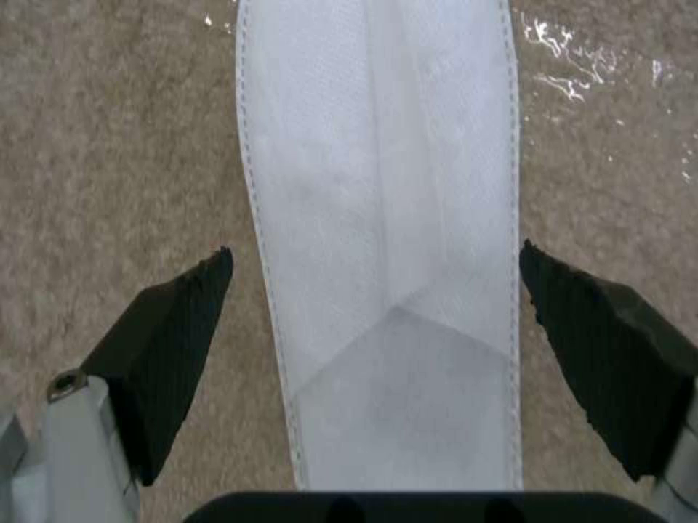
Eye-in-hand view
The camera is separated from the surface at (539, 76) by fourteen centimetres.
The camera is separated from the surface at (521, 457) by fourteen centimetres.
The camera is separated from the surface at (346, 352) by fifteen centimetres.
